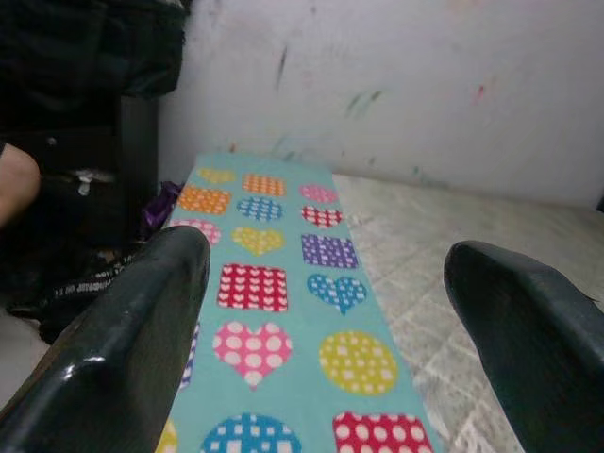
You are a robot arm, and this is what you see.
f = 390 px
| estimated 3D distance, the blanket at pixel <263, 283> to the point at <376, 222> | 48 cm |
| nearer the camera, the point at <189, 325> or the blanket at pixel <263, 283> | The point at <189, 325> |
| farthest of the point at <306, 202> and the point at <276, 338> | The point at <306, 202> |
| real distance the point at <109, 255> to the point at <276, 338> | 73 cm |
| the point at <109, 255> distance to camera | 113 cm |
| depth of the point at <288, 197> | 113 cm |
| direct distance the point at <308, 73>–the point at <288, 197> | 46 cm |
